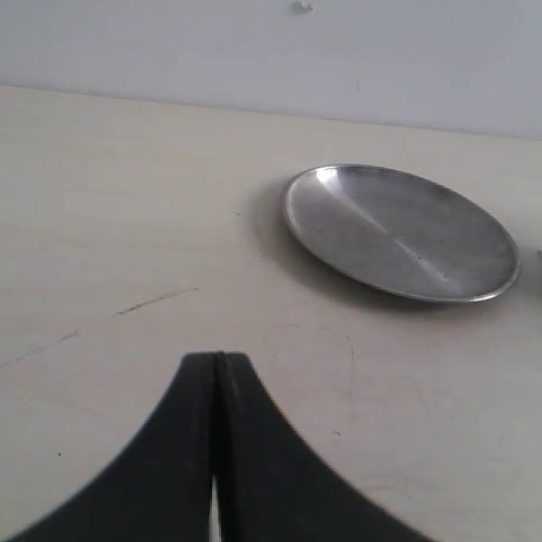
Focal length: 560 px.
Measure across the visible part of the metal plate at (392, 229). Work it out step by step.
Physical size ≈ 20.0 cm
Edge pixels: (284, 194), (518, 272)
Size in the image = √((518 − 284)² + (272 − 194)²) = 247 px
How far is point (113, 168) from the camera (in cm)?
53.5
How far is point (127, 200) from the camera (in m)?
0.49
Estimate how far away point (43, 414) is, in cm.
30.6
